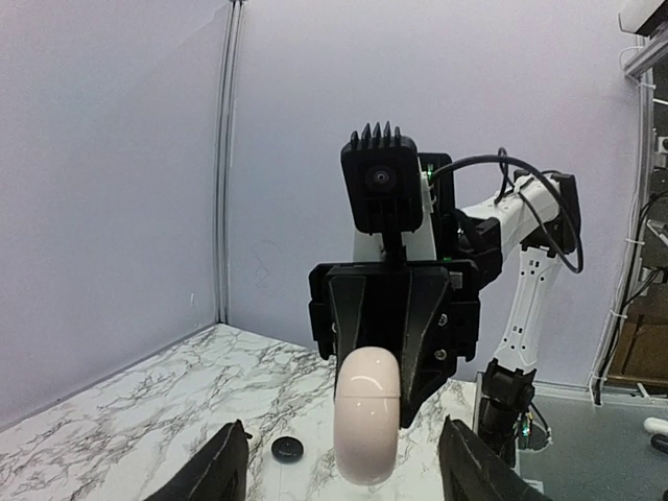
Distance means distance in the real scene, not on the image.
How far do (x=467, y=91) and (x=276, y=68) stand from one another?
19.24 inches

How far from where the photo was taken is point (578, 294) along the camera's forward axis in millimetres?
639

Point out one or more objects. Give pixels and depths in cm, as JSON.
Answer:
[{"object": "puck", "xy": [288, 448], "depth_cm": 48.4}, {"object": "case", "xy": [367, 418], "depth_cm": 9.5}]

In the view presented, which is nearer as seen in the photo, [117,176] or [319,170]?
[117,176]

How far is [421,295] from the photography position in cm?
17.1

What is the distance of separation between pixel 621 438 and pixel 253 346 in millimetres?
857

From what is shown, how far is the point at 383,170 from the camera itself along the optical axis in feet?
0.55

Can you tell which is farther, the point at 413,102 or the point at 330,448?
the point at 413,102

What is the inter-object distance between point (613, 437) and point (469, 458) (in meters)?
0.70

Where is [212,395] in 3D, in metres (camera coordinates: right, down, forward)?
(-0.251, 0.269, 0.626)

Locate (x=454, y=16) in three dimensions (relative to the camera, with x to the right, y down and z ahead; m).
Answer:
(0.254, -0.537, 0.630)

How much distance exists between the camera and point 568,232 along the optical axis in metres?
0.42

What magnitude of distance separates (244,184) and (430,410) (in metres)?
0.72

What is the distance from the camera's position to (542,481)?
41.2cm

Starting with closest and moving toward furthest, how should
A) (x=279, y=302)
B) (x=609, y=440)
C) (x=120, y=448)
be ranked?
(x=120, y=448), (x=609, y=440), (x=279, y=302)

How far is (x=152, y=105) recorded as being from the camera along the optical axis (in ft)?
2.23

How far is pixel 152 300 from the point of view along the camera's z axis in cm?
76.7

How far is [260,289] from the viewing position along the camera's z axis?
0.96m
